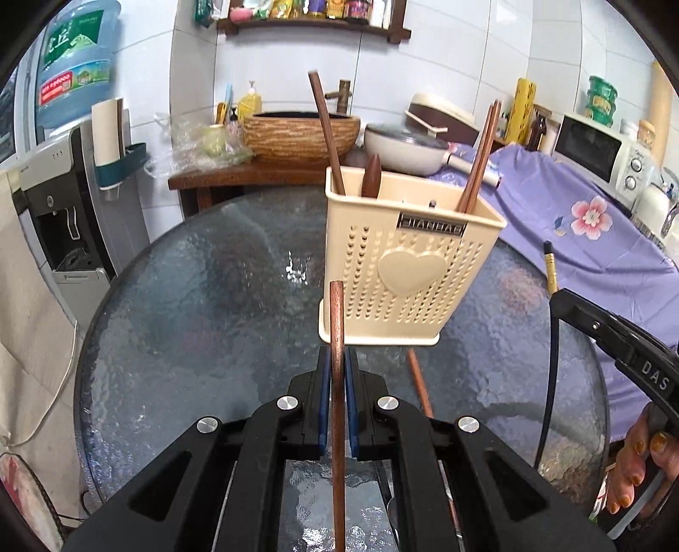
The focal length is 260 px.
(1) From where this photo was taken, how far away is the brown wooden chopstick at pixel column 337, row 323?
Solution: approx. 12.6cm
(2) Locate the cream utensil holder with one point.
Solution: column 403, row 272
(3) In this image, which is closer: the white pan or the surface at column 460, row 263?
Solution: the surface at column 460, row 263
